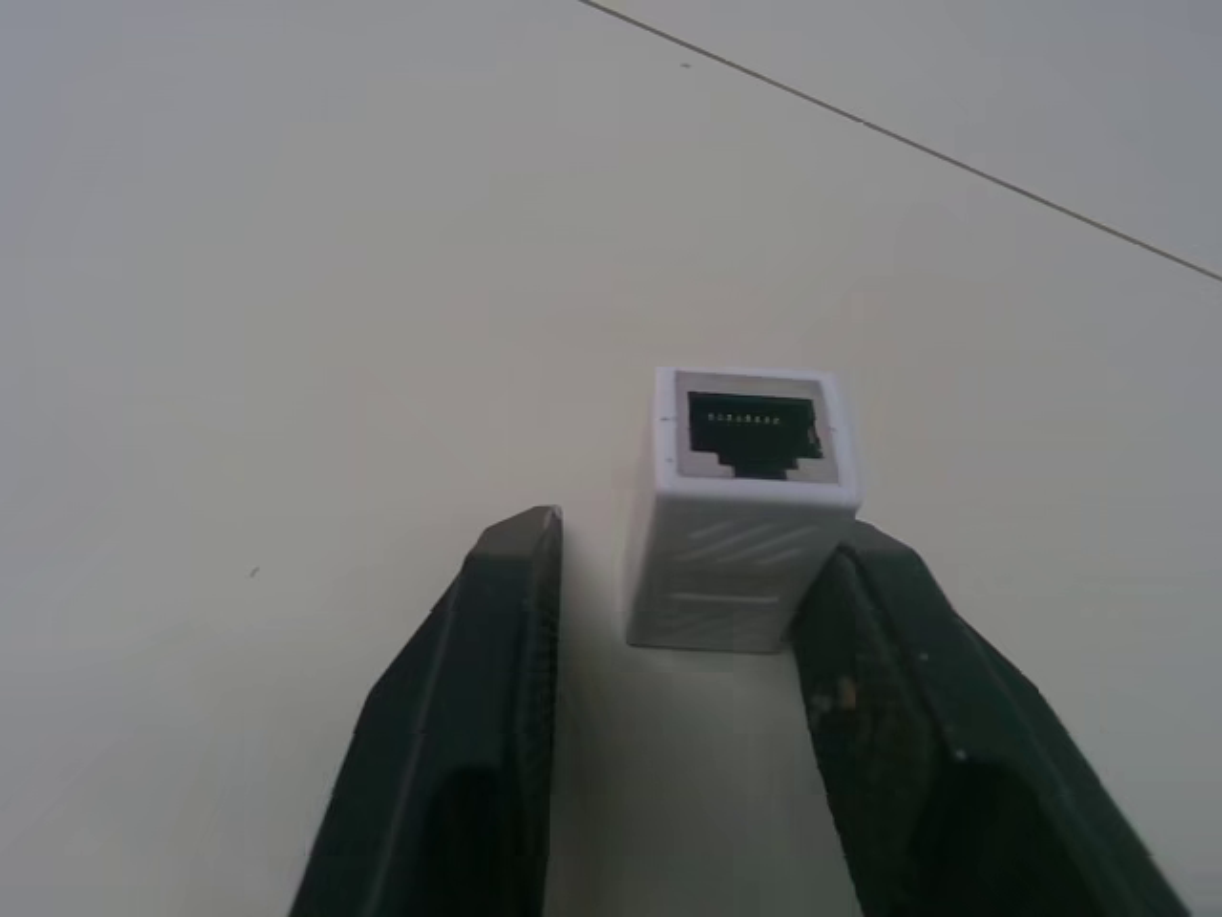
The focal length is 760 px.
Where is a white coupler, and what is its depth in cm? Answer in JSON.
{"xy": [751, 503], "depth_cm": 7.2}
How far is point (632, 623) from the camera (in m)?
0.09
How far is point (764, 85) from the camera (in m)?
0.18
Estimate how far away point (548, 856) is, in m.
0.08
